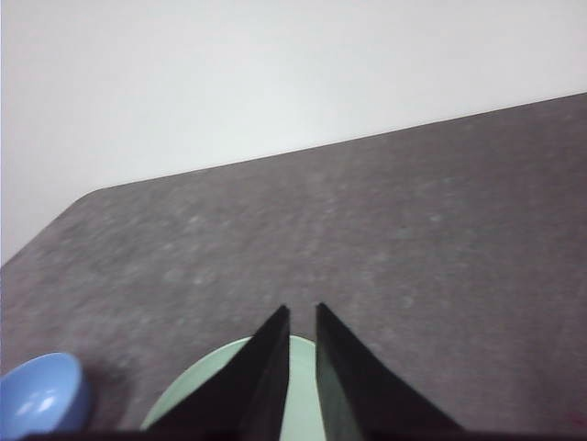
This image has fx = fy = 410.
distance camera the green plate near column 298, row 386 about 14.9 inches
Lateral offset, tool tip to the green plate near column 298, row 386? 0.1 inches to the left
Am I supposed to move up or down in my camera frame to point at the green plate near column 298, row 386? down
